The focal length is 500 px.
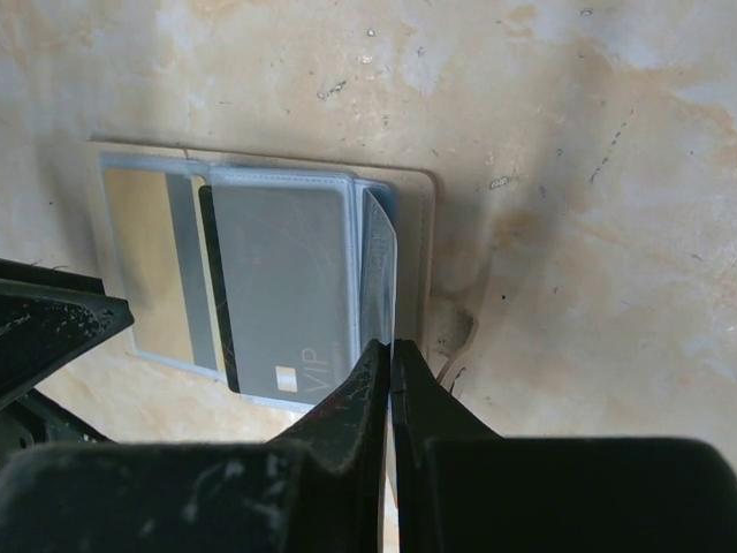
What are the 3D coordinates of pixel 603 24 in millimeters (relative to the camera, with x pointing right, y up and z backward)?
(60, 64, -122)

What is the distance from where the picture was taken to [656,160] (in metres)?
0.125

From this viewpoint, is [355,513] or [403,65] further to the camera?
[403,65]

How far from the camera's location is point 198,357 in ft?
0.754

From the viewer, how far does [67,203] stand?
24.7 cm

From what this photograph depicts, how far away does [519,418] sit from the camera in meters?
0.170

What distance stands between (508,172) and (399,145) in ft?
0.118

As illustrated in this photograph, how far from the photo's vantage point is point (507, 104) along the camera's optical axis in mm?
139

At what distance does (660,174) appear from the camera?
0.126 meters

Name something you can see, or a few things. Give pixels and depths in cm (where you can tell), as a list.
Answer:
- dark credit card marked VIP (283, 288): 18.9 cm
- thin clear sleeve leaf (378, 259)

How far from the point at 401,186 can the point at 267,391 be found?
105 mm

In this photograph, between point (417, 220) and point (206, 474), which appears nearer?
point (206, 474)

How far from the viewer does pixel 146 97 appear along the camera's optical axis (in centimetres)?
20.2

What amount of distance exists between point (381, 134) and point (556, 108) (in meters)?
0.054

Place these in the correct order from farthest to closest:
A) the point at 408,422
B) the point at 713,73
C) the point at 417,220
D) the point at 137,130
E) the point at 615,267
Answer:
the point at 137,130 > the point at 417,220 > the point at 615,267 > the point at 713,73 > the point at 408,422

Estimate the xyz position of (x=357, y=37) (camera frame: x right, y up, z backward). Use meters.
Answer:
(-0.003, 0.073, -0.154)

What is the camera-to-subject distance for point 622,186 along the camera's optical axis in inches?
5.16

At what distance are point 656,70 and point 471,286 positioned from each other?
3.14 inches
